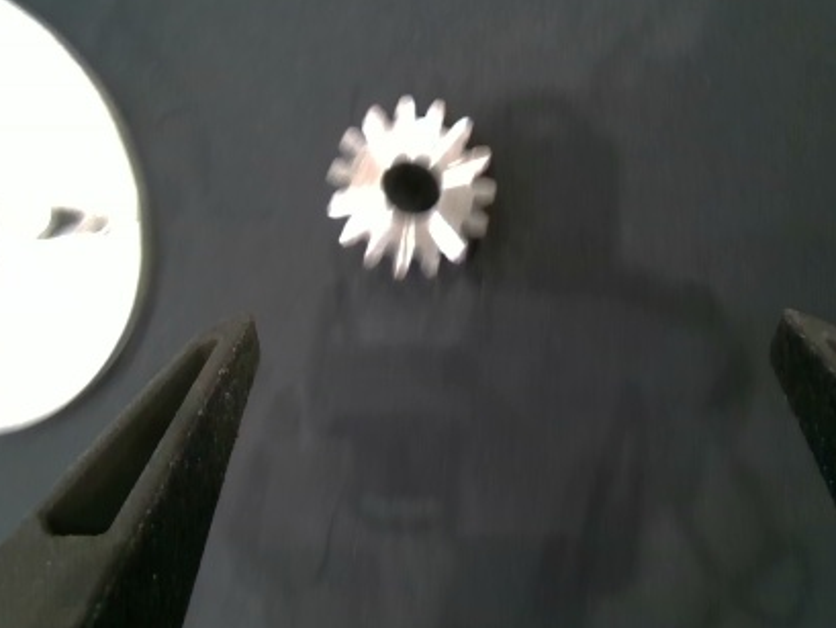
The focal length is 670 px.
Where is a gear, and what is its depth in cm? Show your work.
Location: (411, 197)
Opposite edges: (332, 167), (484, 205)
Span in pixels = sqrt((484 - 332)^2 + (205 - 167)^2) = 157 px
Actual span ≈ 4.1 cm
Depth = focal length * actual span / span in pixels = 670 * 4.1 / 157 = 17.5 cm
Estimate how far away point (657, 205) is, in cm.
18.6
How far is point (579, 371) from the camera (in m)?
0.201
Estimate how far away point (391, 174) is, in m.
0.168
